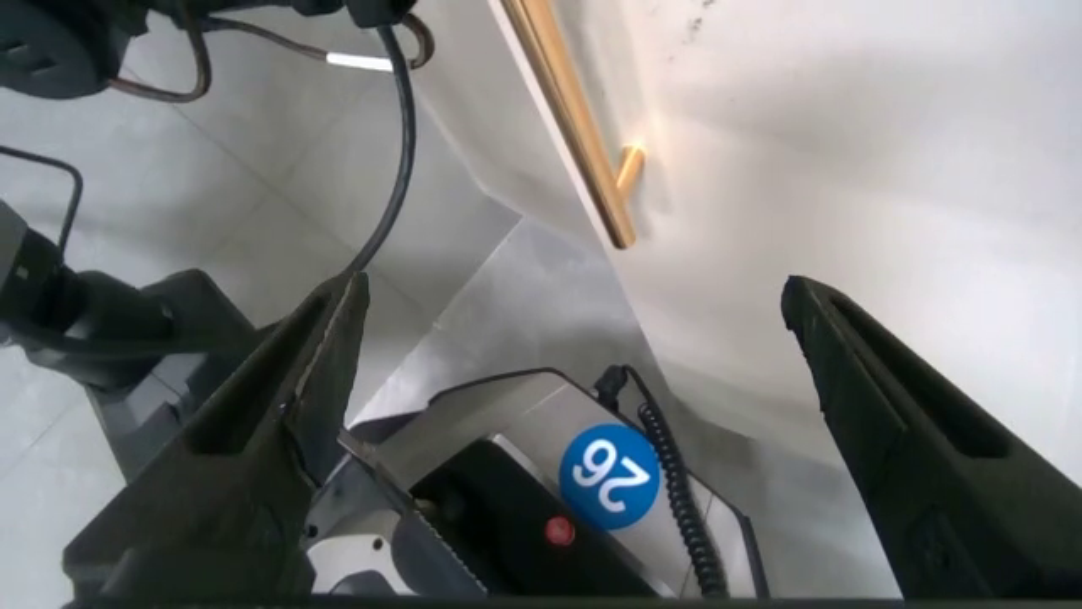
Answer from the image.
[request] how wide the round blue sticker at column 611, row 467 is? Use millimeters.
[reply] approximately 110 mm
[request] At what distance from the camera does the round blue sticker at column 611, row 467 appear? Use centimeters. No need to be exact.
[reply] approximately 63 cm
